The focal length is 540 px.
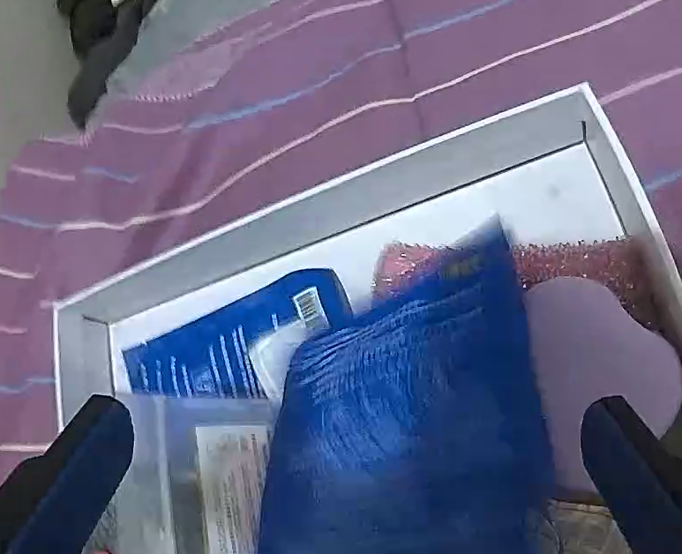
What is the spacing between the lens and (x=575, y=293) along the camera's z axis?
15.1 centimetres

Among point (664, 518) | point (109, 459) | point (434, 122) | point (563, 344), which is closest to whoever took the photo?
point (664, 518)

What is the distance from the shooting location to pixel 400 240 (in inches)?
8.63

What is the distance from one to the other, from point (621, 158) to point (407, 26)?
151mm

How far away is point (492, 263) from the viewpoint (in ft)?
0.565

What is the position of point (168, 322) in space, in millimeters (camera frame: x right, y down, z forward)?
(-87, 24, 264)

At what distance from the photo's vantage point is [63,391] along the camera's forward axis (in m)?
0.242

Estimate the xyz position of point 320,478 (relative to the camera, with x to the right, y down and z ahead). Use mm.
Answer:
(-6, 62, 158)

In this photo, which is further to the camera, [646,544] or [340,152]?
[340,152]

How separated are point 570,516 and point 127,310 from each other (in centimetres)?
23.0

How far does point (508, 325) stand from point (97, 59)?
0.633m

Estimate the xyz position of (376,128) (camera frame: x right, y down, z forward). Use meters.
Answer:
(0.016, -0.069, 0.243)

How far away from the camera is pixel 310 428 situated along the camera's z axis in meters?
0.171

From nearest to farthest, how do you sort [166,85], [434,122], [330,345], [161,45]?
[330,345] < [434,122] < [166,85] < [161,45]

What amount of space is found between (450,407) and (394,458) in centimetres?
2.2

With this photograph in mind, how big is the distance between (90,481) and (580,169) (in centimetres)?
19.3

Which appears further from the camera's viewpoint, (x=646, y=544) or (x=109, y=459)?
(x=109, y=459)

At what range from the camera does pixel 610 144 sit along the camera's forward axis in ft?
0.521

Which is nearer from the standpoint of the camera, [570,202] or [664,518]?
[664,518]

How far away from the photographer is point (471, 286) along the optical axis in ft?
0.560

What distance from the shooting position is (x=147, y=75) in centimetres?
35.5

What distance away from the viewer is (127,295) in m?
0.255

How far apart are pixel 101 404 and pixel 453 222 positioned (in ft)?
0.498
